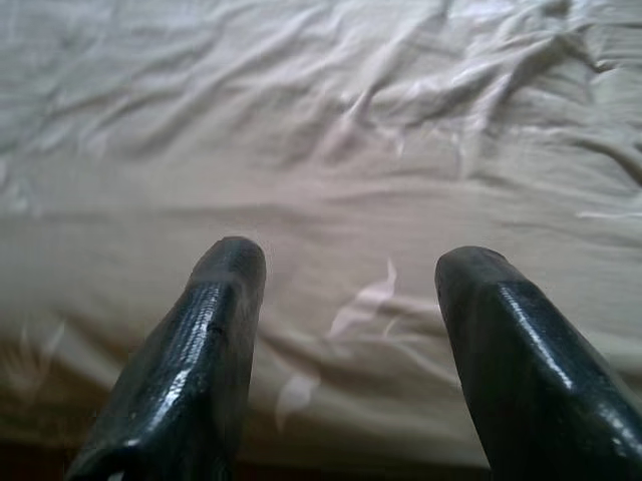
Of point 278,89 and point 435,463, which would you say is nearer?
point 435,463

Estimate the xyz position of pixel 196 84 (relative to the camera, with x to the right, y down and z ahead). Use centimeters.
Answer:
(-13.4, -16.1, 40.7)

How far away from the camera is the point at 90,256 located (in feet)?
1.01

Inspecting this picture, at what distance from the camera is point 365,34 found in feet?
1.48

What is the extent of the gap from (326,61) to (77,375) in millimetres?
364

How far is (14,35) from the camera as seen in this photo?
45.9 centimetres

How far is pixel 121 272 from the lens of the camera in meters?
0.30

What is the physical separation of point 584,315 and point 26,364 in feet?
1.28

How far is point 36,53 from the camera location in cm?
44.2

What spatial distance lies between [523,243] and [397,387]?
0.472 ft

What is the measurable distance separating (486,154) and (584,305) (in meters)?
0.15

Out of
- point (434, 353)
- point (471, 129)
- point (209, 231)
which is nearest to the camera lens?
point (434, 353)

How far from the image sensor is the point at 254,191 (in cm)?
33.5

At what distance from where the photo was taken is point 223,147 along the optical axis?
0.36 m

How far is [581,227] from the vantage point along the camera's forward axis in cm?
30.6

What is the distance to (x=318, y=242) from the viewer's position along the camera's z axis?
0.31 meters

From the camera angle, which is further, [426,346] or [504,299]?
[426,346]

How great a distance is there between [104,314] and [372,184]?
22.7 centimetres

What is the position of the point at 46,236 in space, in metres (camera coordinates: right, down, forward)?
(-0.224, -0.004, 0.317)

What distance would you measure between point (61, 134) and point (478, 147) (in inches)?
15.23

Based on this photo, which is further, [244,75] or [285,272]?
[244,75]

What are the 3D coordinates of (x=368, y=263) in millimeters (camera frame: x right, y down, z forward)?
(31, 16, 298)

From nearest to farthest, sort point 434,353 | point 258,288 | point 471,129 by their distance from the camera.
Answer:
1. point 258,288
2. point 434,353
3. point 471,129
